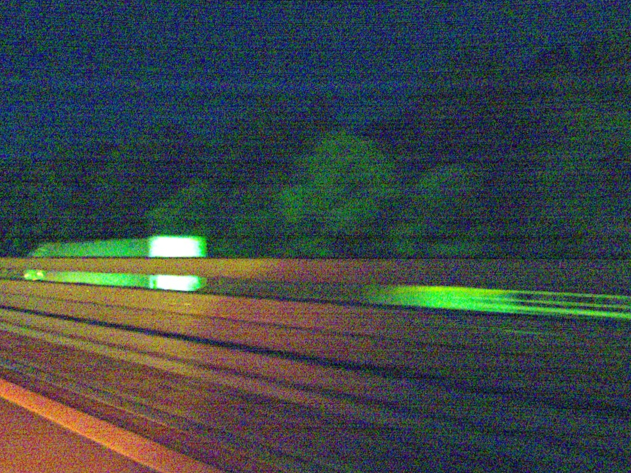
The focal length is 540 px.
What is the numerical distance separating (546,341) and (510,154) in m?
38.0

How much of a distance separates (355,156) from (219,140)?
91.7 feet

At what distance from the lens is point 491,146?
38428mm

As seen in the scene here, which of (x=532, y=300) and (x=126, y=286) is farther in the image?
(x=126, y=286)

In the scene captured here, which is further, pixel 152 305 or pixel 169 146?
pixel 169 146

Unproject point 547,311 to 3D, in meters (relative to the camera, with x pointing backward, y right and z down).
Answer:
(-2.74, 1.17, 0.37)

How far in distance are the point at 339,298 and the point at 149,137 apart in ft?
234

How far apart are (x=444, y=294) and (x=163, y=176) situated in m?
70.8

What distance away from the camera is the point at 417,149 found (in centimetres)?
4245

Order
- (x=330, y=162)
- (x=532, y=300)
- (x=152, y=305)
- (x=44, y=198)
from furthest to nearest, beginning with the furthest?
(x=44, y=198) > (x=330, y=162) > (x=152, y=305) > (x=532, y=300)

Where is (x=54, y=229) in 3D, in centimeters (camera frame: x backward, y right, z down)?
(-7770, -3780, -96)

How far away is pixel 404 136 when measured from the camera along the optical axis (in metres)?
51.6

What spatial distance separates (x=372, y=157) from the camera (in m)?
38.0

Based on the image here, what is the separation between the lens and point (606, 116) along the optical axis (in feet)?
84.6

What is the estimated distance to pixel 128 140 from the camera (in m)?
67.3

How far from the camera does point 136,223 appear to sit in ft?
235

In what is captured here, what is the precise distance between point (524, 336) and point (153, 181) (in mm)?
67521

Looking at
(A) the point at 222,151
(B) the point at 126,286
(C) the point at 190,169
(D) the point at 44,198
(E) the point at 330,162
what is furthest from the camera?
(D) the point at 44,198

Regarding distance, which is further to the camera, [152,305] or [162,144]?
[162,144]

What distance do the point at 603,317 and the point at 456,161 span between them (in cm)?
3836

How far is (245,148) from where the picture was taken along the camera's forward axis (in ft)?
188

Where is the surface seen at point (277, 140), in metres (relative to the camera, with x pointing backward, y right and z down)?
(-53.37, -3.71, -9.21)

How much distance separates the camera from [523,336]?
2729 millimetres
